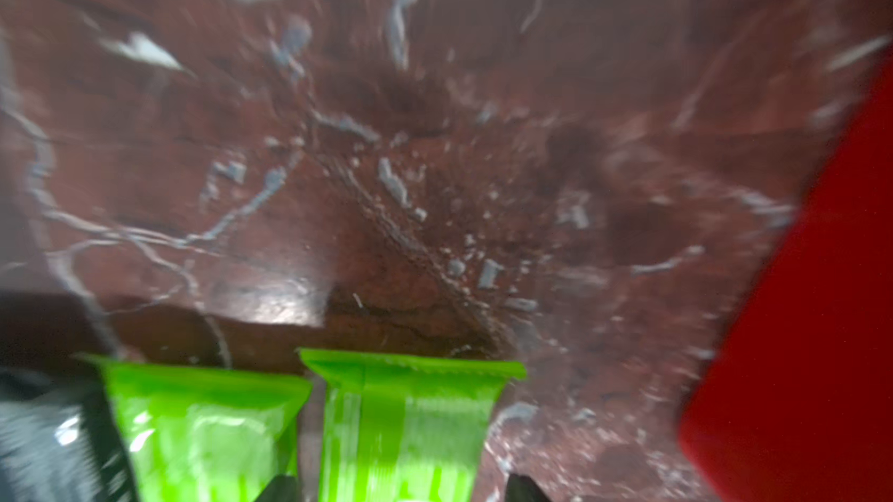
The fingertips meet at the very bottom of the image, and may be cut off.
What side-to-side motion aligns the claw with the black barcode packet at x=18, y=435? left 0.097m
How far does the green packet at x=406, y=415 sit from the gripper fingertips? 0.022m
